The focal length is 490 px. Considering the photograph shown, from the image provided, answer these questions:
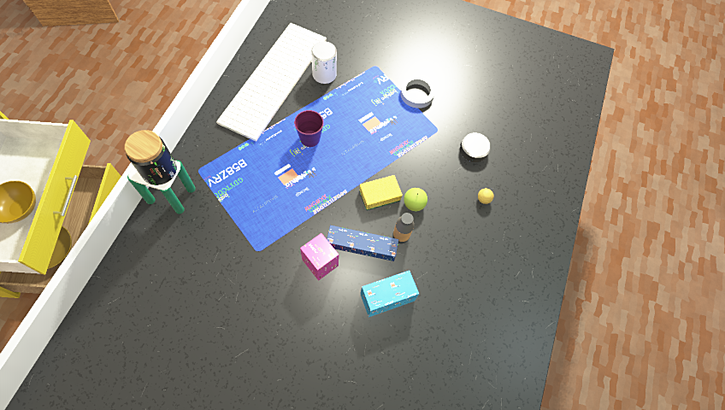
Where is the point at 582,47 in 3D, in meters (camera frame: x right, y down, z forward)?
(0.734, -0.526, 1.632)

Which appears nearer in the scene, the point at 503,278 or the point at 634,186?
the point at 503,278

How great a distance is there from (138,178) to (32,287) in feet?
2.989

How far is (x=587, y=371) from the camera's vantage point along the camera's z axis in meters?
1.832

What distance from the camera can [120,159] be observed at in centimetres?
209.1

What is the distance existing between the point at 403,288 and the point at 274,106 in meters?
0.665

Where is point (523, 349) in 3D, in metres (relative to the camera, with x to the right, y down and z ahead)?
(0.397, 0.357, 1.205)

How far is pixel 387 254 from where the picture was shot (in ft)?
4.098

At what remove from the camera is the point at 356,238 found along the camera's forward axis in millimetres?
1262

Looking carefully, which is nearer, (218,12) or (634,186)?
(634,186)

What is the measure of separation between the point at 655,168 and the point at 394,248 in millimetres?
1607

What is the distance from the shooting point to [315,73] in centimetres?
147.6

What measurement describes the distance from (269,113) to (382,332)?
2.310 ft

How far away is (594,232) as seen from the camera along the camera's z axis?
2.075 m

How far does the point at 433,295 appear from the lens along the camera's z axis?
1.249 metres

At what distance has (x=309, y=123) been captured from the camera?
140.3 cm

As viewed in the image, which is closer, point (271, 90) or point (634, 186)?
point (271, 90)

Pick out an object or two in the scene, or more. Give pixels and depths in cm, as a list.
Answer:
- ball (486, 196): 133.2 cm
- box (362, 243): 125.8 cm
- jar (150, 157): 108.0 cm
